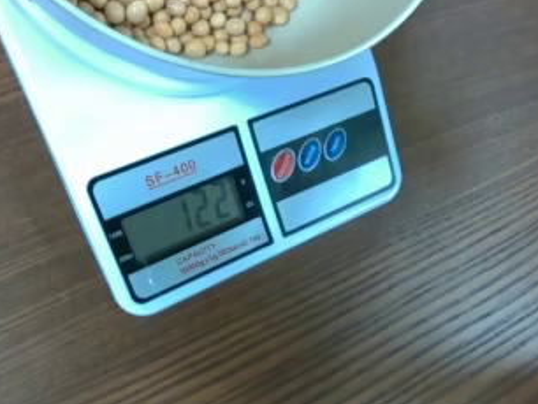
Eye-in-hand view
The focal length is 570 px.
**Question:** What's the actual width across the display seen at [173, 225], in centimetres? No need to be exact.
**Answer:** Around 2 centimetres.

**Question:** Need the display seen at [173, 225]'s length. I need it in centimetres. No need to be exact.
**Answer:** Around 5 centimetres.

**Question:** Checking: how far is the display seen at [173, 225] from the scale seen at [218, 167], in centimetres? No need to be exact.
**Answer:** Around 3 centimetres.

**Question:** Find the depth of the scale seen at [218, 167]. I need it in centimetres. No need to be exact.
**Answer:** Around 24 centimetres.

